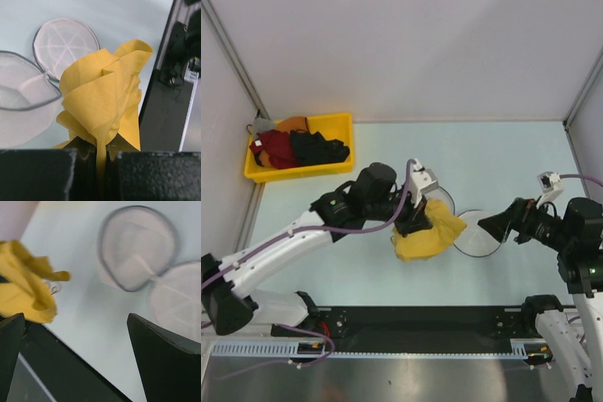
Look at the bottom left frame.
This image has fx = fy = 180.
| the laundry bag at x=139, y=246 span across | 16.2 cm |
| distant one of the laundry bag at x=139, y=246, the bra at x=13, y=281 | The laundry bag |
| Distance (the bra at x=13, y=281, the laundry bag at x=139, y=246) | 28.5 cm |
